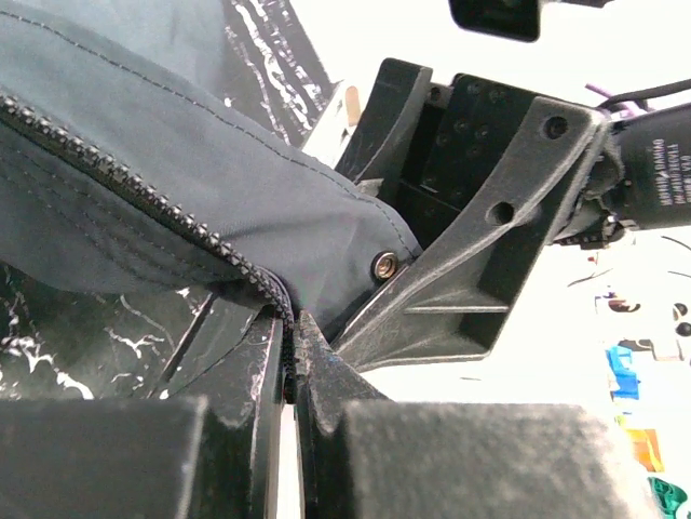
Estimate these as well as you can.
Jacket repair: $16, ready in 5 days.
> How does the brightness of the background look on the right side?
Very bright and washed out
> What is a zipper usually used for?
Fastening two edges of fabric together
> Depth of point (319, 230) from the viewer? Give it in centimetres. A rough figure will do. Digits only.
14
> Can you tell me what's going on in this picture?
Robot grippers are up close to a dark grey piece of fabric with a zipper and a metal snap, above a black surface with white marbling.
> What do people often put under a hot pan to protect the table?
A trivet
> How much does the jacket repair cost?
$16
